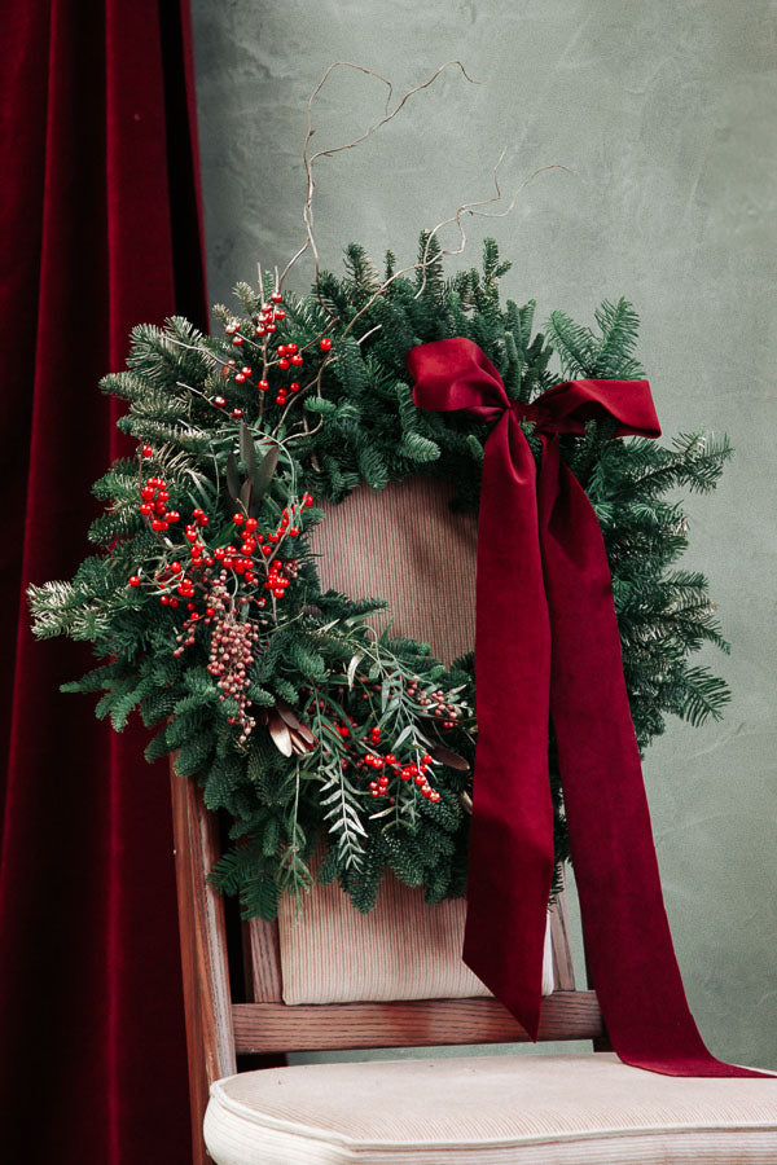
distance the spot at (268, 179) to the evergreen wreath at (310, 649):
0.88 m
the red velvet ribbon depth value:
1.34 m
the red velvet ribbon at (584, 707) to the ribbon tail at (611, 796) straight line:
0.08 m
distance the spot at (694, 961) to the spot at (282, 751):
0.79 m
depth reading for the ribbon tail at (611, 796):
1.33 m
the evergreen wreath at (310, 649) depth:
1.27 m
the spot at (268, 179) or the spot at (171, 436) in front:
the spot at (171, 436)
